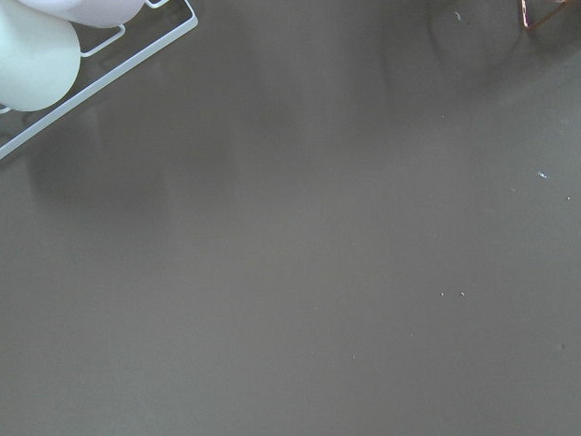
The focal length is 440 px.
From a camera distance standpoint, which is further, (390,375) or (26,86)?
(390,375)

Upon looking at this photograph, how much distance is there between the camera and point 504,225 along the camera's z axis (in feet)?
1.245

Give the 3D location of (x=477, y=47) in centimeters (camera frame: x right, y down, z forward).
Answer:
(16.2, -14.8, 37.7)

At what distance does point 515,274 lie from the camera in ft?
1.248

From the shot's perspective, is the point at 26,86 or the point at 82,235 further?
the point at 82,235

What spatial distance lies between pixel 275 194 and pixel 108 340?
197 millimetres

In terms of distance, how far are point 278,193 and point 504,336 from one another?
23.6 centimetres

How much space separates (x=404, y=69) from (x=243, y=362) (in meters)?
0.293

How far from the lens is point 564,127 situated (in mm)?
377

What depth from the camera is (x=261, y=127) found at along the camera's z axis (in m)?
0.380

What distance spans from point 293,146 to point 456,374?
0.811ft

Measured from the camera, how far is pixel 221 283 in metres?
0.384

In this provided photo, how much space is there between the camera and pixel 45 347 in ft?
1.265

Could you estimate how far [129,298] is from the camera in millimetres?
384

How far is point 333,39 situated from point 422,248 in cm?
19.7

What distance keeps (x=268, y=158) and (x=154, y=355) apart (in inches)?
7.91

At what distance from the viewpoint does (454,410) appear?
38.5cm

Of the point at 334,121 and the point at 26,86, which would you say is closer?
the point at 26,86

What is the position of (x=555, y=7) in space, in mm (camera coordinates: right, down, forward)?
(229, -182, 376)

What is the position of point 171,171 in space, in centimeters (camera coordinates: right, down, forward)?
(-10.4, -4.1, 38.1)

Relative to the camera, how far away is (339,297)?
38.3cm
